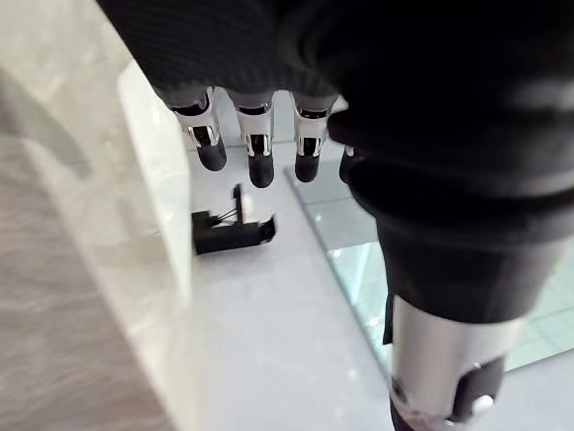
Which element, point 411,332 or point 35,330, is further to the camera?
point 35,330

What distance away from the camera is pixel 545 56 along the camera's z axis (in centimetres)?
4.1

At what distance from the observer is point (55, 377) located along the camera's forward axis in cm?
23.4

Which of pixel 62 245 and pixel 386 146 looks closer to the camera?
pixel 386 146

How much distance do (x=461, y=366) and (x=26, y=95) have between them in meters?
0.205

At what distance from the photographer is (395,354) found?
0.268ft

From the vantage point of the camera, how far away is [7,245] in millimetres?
164

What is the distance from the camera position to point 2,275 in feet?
0.569

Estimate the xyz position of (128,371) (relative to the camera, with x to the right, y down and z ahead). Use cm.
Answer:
(-13.2, 13.0, 25.4)

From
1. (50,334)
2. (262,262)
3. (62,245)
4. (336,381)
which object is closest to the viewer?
(62,245)

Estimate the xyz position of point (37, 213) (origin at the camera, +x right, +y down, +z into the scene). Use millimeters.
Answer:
(-129, -1, 161)

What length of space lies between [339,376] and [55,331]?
392 millimetres

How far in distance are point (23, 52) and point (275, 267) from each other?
553 mm

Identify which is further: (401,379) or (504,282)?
(401,379)

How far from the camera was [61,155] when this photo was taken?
0.171m

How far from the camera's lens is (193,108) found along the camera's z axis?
0.125 meters

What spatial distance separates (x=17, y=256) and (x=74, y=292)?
0.039m

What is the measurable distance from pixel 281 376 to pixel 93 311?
34.2 cm

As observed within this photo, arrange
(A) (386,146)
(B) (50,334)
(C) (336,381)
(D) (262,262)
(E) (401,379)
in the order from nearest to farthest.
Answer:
(A) (386,146) < (E) (401,379) < (B) (50,334) < (C) (336,381) < (D) (262,262)

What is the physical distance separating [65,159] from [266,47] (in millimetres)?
157

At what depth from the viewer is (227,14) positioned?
0.210ft

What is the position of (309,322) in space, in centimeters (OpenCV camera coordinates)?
(4.1, 19.5, 53.8)

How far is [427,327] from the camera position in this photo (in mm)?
70
